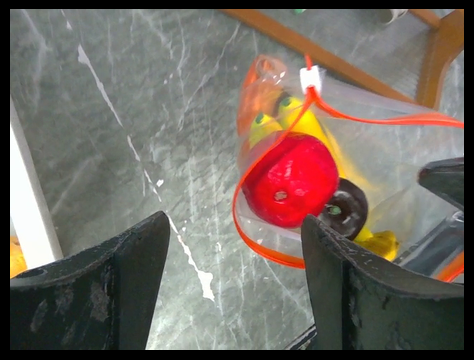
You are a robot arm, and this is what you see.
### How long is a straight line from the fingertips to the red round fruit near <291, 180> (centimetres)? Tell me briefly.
Around 7.1 centimetres, I'd say.

